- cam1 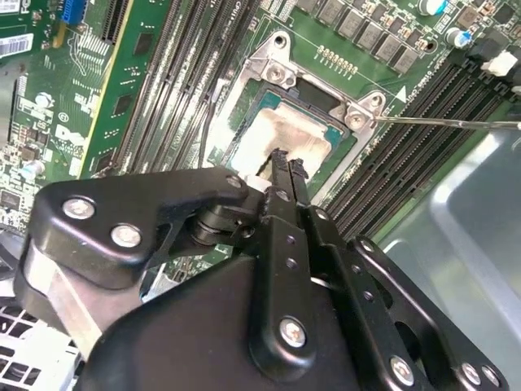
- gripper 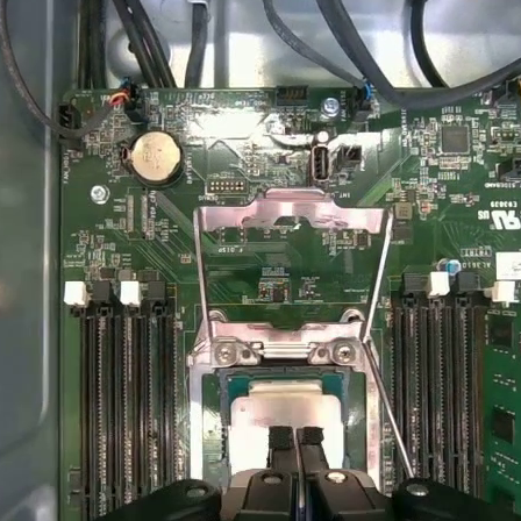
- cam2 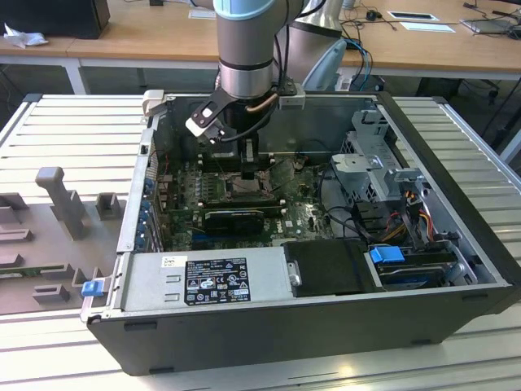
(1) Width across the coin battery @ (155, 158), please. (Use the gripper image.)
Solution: About 2.3 centimeters.
